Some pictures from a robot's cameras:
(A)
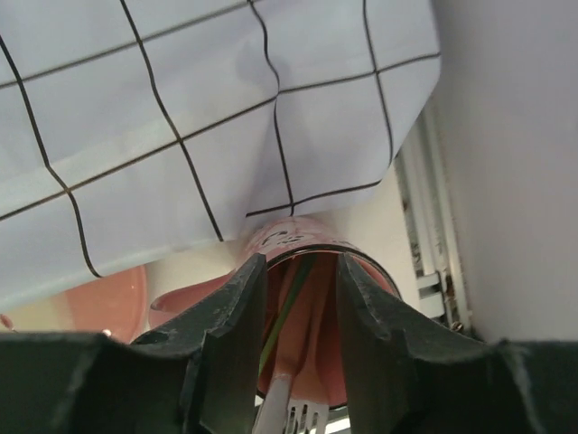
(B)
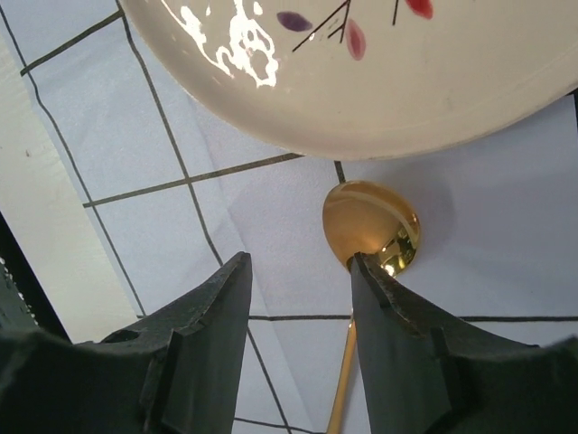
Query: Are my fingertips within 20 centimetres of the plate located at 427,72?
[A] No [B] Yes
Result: [B] Yes
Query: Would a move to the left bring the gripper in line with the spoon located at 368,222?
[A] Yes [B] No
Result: [B] No
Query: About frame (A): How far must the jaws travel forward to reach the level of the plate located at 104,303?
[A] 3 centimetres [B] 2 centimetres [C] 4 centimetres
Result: [C] 4 centimetres
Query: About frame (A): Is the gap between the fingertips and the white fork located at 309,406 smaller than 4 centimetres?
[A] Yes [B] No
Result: [B] No
